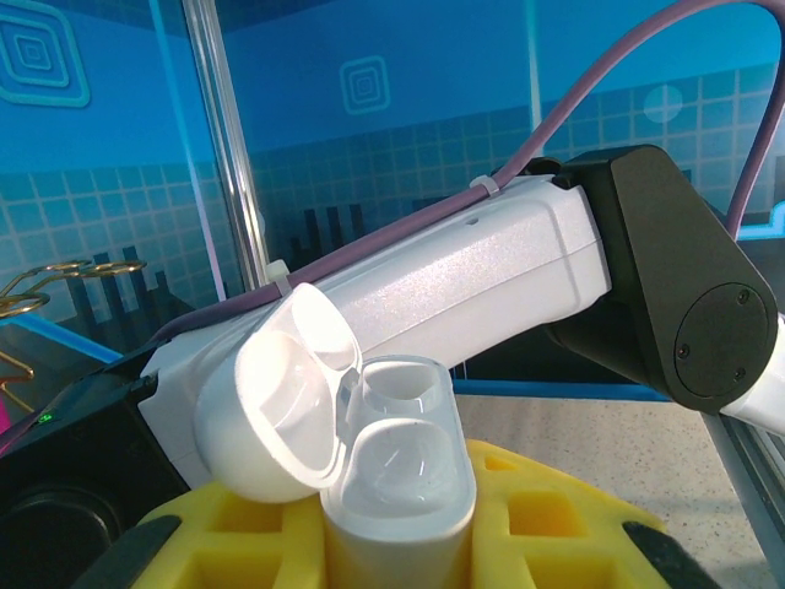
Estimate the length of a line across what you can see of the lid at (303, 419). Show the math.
Physical span ≈ 2.2 cm
Opposite edges: (234, 351), (344, 459)
Apparent span = √((344 - 234)² + (459 - 351)²) = 154 px
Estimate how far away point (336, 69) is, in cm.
72.7
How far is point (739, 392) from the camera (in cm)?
20.3
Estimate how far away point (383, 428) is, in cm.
7.1
